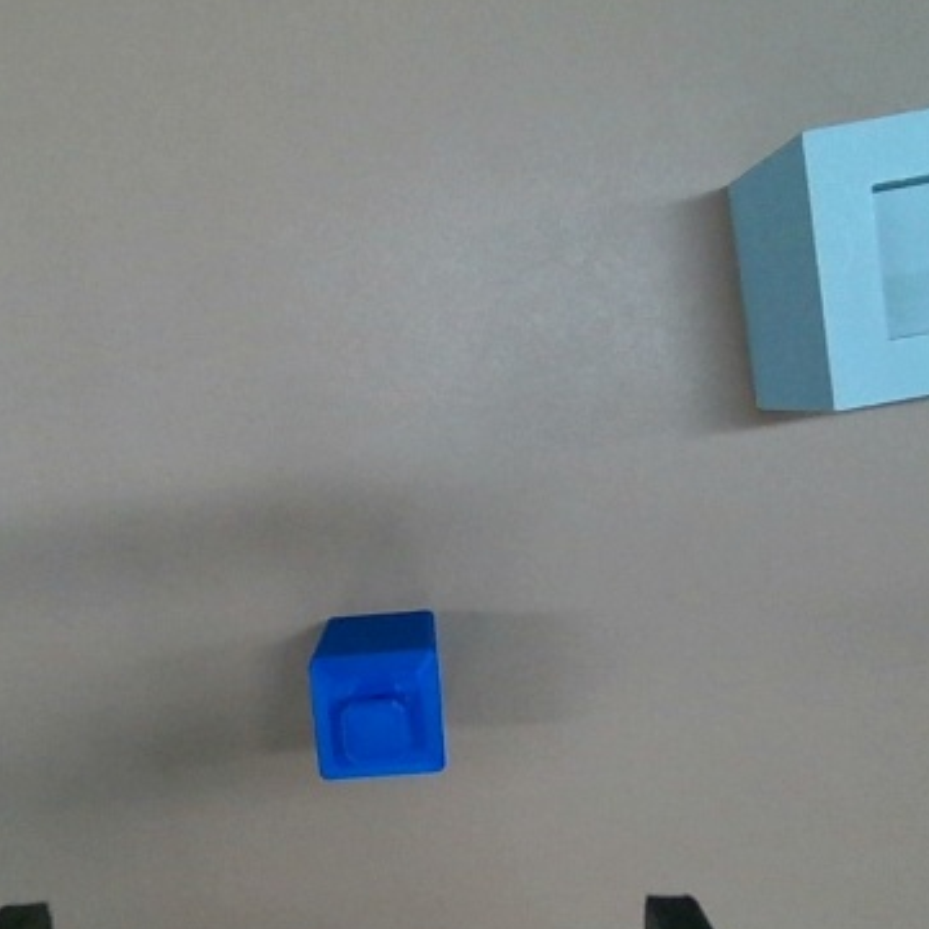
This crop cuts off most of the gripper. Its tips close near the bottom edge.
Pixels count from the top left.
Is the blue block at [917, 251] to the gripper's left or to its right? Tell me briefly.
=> Right, I think.
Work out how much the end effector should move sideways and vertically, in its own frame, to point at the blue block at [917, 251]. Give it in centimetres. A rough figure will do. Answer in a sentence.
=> The gripper should go 17cm to the right and 13cm up.
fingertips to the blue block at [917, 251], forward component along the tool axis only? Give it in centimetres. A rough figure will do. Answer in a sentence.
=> I'd say 19cm.
